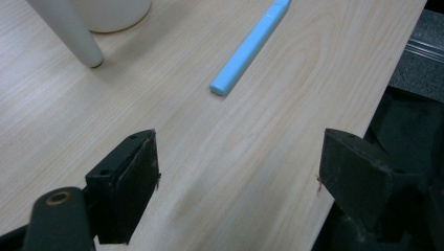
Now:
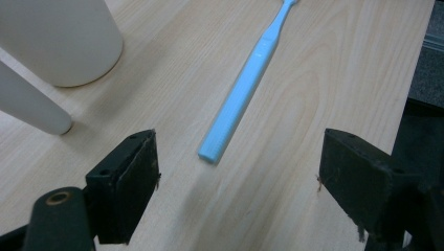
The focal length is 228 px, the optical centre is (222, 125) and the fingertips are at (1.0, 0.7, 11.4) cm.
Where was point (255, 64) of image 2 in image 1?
[265, 22]
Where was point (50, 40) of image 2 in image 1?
out of view
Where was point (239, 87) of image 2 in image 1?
[250, 39]
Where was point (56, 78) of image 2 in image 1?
[92, 22]
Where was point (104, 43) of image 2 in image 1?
out of view
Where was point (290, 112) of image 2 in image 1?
[293, 62]
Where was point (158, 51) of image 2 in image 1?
[181, 11]
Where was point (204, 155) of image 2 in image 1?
[215, 87]
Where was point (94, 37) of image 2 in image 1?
out of view
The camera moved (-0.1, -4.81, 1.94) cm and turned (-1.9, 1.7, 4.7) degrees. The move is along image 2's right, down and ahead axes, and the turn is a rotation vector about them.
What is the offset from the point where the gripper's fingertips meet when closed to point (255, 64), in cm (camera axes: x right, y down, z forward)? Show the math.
In image 1: (265, 22)
Lens distortion: small
Without the rotation = (265, 22) rotated by (1.9, -1.7, -4.7) degrees = (250, 10)
Disparity in y = 10 - 64 = -54 px
Pixels from centre = 10 - 125 = -115 px
Depth = (focal length * move down - pixels from centre * move ahead) / disparity = (228 * (-4.81) - (-115) * 1.94) / (-54) = (-1096.68 - (-223.1)) / (-54) = -873.58 / (-54) = 16.2 cm
Right of the camera = (x - centre x) * depth / focal length = (255 - 222) * 16.2 / 228 = 2.3 cm
Down from the camera = (y - centre y) * depth / focal length = (64 - 125) * 16.2 / 228 = -4.3 cm
Offset = (right, down, depth) - fingertips = (2.3, -4.3, 16.2) - (1.0, 0.7, 11.4) = (1.3, -5.0, 4.8) cm
Between the fingers? no
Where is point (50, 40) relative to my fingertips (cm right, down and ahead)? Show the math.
In image 1: out of view, so can't triangulate
Depth by eye ~ 13.1 cm
Right of the camera ~ -10.0 cm
Down from the camera ~ -5.0 cm
Offset = (right, down, depth) - fingertips = (-10.0, -5.0, 13.1) - (1.0, 0.7, 11.4) = (-11.0, -5.7, 1.7) cm
Between the fingers? no
